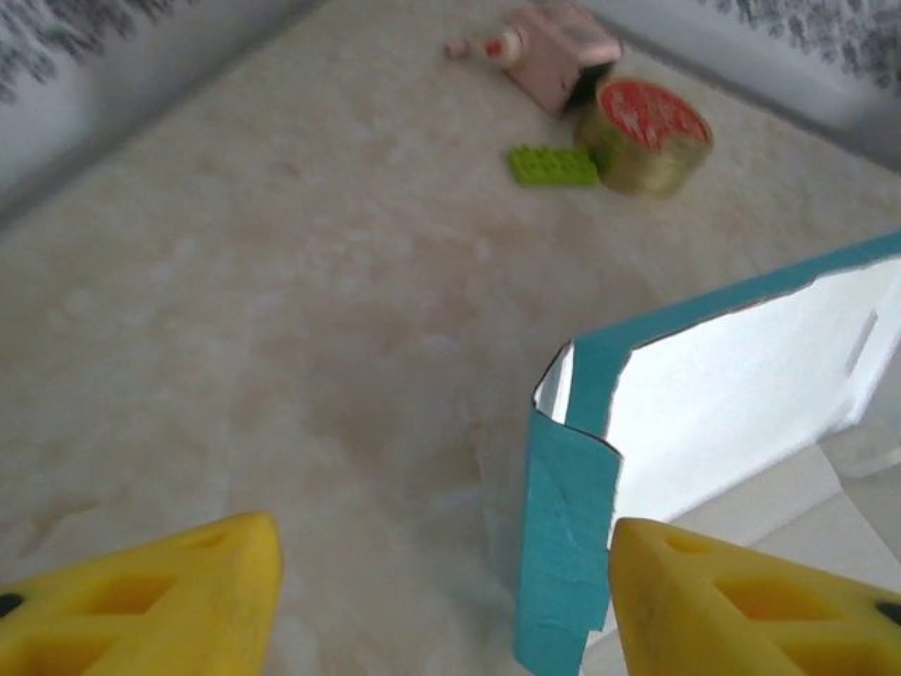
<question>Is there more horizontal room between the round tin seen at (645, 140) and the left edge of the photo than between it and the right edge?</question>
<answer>Yes.</answer>
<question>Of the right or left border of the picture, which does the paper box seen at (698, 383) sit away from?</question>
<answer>Left.</answer>
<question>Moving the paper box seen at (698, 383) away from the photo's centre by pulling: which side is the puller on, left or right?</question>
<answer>Right.</answer>
